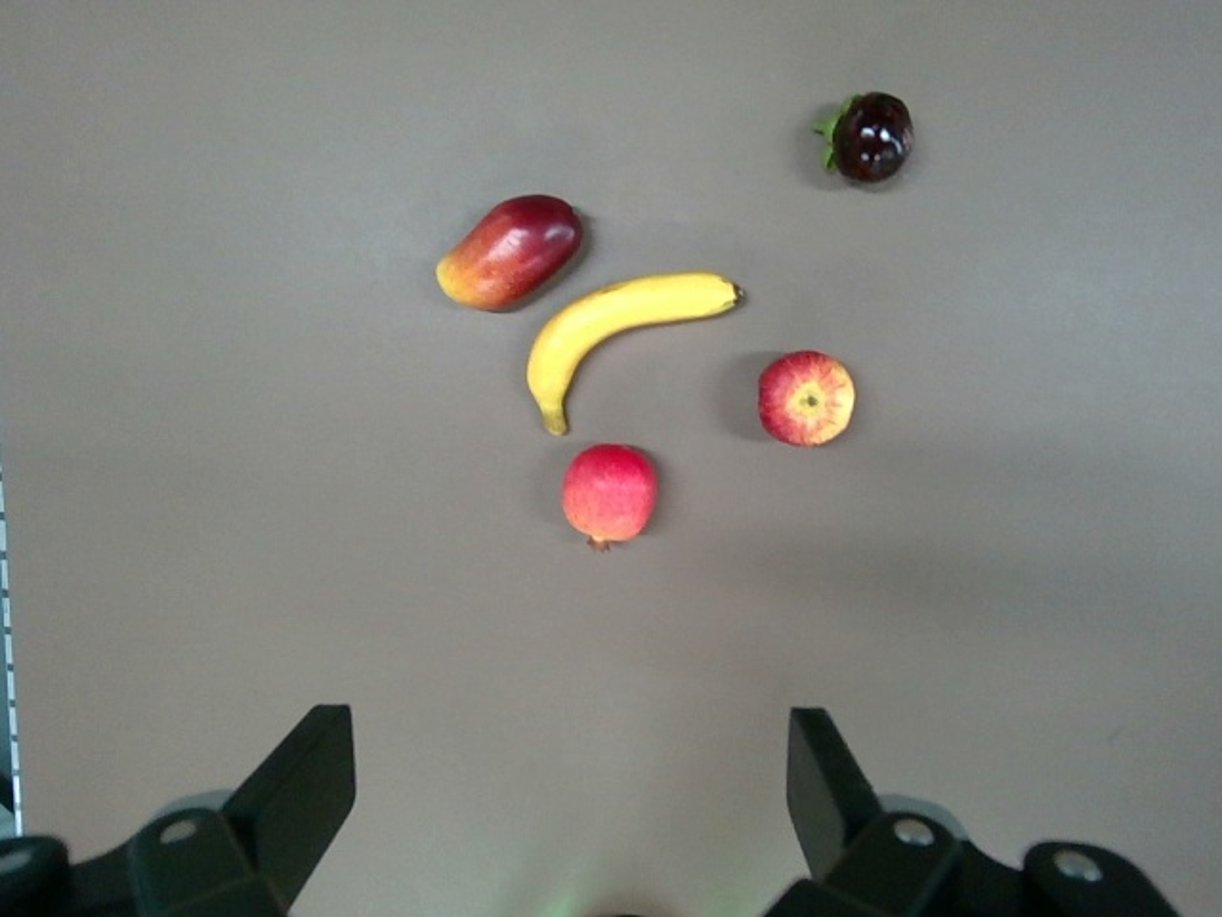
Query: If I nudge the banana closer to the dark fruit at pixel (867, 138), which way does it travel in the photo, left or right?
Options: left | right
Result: right
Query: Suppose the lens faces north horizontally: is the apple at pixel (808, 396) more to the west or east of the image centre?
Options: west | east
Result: east
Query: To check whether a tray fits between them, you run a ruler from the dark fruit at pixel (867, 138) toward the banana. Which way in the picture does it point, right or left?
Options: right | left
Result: left
